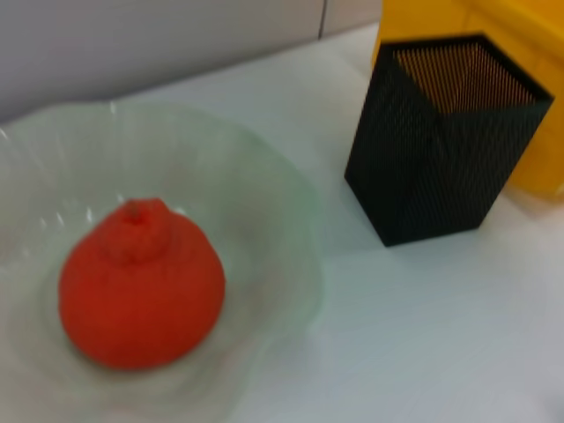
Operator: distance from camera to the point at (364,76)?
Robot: 47.6 centimeters
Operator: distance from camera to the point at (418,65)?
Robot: 32.9 centimeters
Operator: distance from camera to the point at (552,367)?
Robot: 29.8 centimeters
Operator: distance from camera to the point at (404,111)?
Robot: 29.5 centimeters
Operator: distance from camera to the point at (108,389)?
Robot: 26.6 centimeters
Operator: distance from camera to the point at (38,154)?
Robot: 31.3 centimeters
